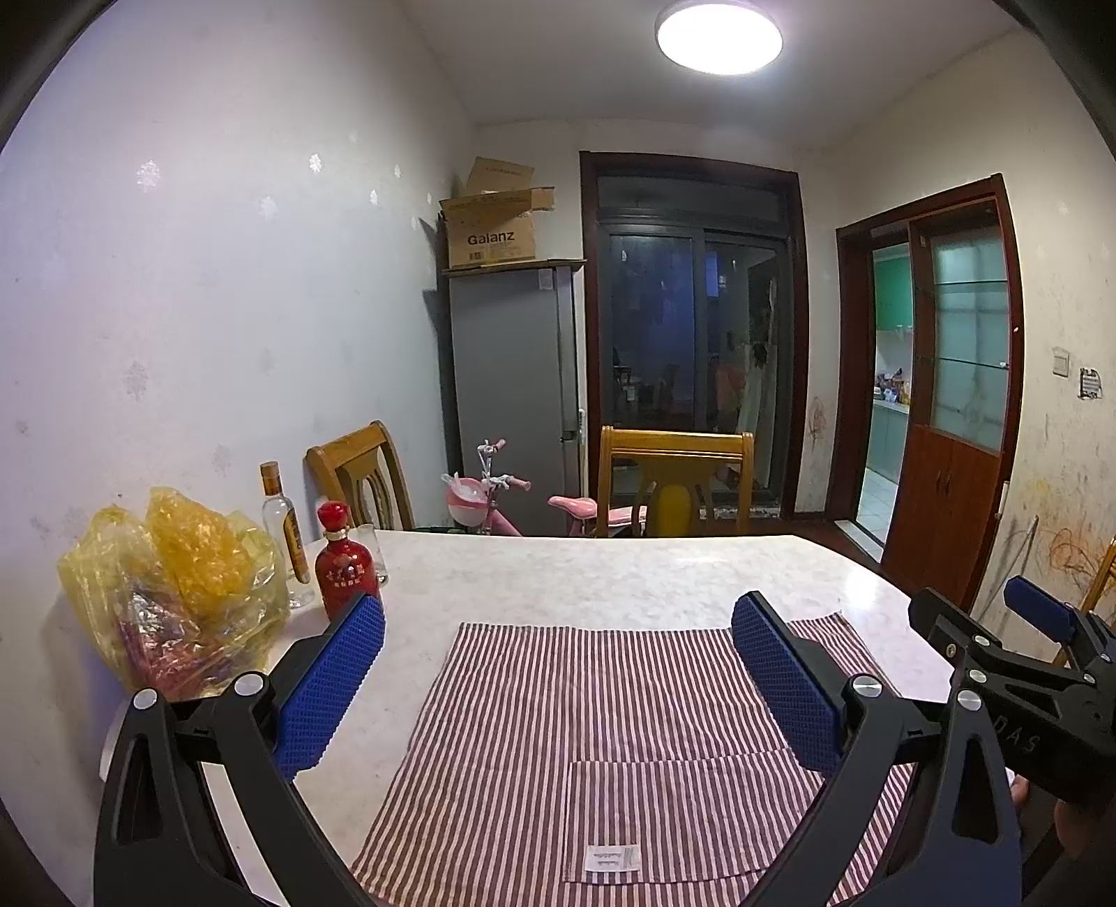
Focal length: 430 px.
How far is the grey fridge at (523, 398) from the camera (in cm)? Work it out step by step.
True size ≈ 58.5 cm
Edge pixels: (456, 401), (579, 397)
Size in pixels = √((579 - 456)² + (401 - 397)²) = 123 px
Distance from the camera = focal length × true size / size in pixels = 430 × 58.5 / 123 = 204.5 cm
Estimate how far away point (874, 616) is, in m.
0.55
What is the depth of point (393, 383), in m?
1.50
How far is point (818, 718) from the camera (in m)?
0.07
